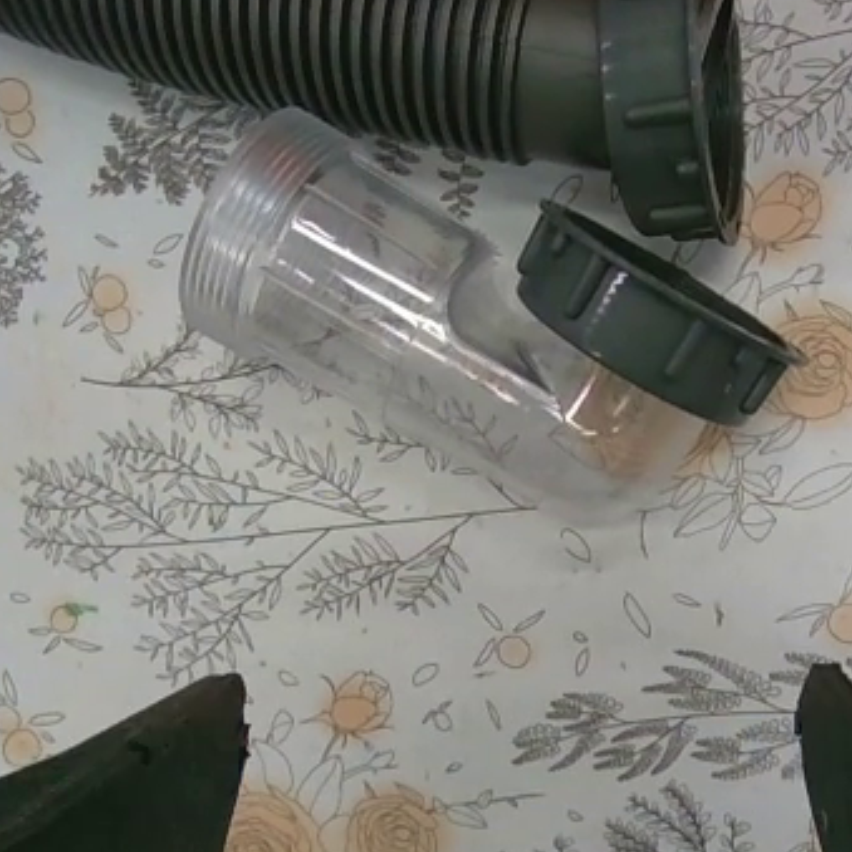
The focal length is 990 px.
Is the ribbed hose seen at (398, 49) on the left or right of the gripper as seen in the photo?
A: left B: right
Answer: A
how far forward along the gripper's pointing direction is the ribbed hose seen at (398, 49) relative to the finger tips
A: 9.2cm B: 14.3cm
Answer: B
